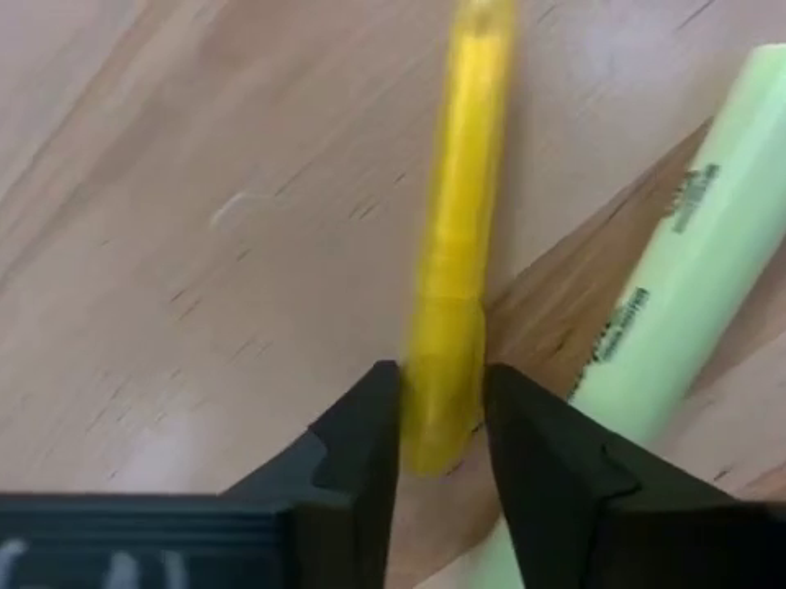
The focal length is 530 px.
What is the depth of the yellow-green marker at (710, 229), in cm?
8.3
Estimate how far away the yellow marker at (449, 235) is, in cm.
9.4
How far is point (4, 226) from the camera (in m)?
0.099
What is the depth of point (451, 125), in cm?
8.8
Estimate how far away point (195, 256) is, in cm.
10.0
